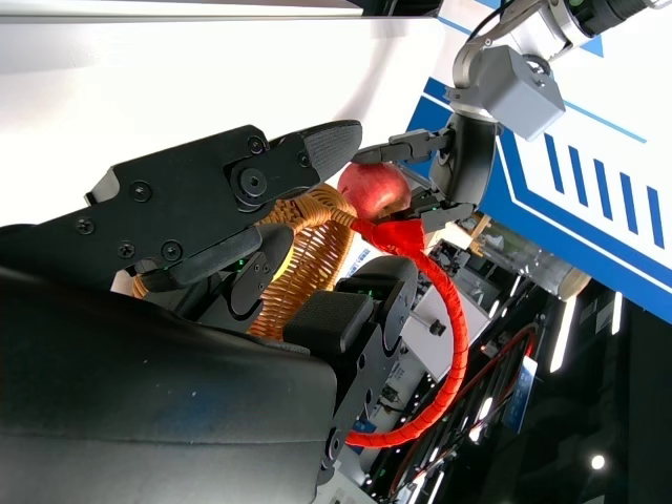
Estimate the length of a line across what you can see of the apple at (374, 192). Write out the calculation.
True size: about 5.2 cm
Edges: (374, 164), (374, 217)
Size in pixels = 217 - 164 = 53 px
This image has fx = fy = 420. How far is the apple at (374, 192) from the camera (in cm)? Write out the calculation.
Distance = focal length * true size / size in pixels = 420 * 5.2 / 53 = 41.2 cm
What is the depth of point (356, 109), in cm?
49.7
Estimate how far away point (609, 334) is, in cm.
397.1
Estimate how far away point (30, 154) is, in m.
0.190
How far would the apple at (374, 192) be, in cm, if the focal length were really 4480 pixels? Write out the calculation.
Distance = focal length * true size / size in pixels = 4480 * 5.2 / 53 = 439.5 cm
